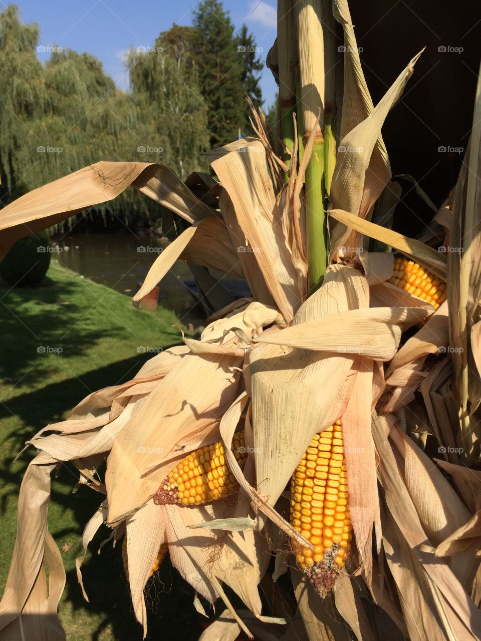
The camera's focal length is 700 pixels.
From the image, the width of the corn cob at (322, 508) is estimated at 5 centimetres.
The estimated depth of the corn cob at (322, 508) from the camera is 55 centimetres.
